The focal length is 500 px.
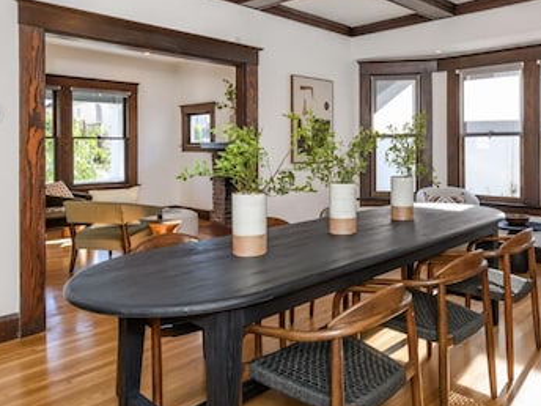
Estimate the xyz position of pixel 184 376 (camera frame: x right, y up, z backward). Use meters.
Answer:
(-0.46, -0.96, -2.92)

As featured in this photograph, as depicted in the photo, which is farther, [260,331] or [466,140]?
[466,140]

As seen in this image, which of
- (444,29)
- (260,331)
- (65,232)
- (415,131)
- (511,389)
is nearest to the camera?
(260,331)

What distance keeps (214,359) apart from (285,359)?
363 millimetres

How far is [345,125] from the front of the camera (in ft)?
19.4

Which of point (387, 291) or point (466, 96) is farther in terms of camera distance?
point (466, 96)

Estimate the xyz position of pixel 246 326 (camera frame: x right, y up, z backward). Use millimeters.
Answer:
(-72, -404, -1704)

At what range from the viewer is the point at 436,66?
5.58 metres

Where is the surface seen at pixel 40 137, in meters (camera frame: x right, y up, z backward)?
(-1.53, 0.45, -3.61)

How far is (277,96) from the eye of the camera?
16.9ft

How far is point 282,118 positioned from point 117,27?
192 centimetres

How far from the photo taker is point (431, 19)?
512cm

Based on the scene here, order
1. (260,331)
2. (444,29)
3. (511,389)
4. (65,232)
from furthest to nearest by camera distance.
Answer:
(65,232), (444,29), (511,389), (260,331)

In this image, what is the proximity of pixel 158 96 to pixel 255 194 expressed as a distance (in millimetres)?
7346

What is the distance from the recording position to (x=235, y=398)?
5.52ft

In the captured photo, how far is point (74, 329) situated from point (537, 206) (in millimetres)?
4390

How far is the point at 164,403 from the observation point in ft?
8.68

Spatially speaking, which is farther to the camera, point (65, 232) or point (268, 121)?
point (65, 232)

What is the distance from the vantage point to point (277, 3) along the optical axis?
4680 mm

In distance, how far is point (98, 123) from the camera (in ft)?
27.5

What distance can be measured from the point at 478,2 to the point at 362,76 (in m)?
1.63

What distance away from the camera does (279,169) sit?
5.13m

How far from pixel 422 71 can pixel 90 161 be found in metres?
5.34
